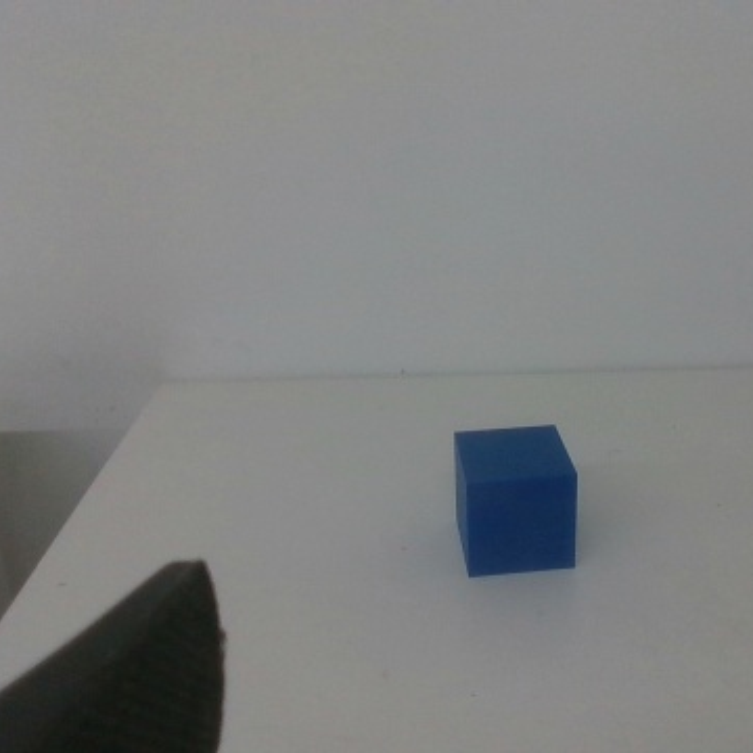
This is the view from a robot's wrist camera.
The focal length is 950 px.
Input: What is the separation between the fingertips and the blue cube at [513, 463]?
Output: 0.331 m
